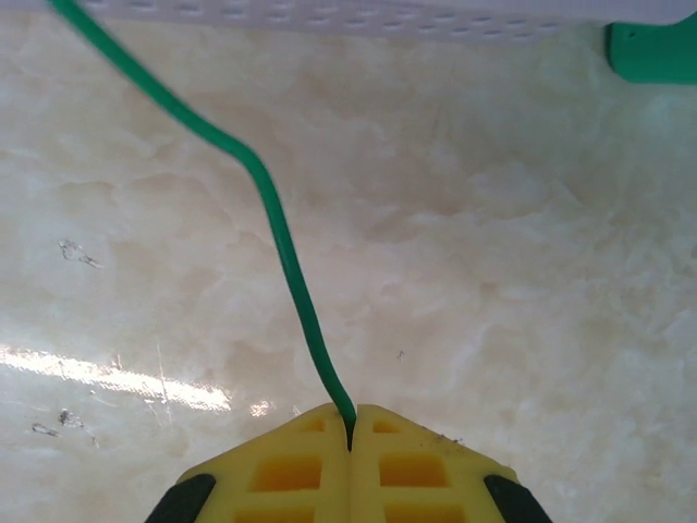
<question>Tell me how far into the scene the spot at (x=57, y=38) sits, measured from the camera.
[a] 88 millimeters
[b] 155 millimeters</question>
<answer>b</answer>
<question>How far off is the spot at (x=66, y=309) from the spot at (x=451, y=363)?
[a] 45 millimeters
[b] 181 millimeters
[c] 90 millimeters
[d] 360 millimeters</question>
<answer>b</answer>
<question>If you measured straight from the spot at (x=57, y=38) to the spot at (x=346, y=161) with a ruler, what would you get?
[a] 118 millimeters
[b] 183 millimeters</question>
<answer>a</answer>
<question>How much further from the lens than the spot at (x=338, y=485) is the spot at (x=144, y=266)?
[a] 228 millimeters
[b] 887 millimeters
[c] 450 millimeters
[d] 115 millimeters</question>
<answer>d</answer>
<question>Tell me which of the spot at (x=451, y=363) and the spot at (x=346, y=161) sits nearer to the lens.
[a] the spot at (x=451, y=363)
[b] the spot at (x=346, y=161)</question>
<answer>b</answer>
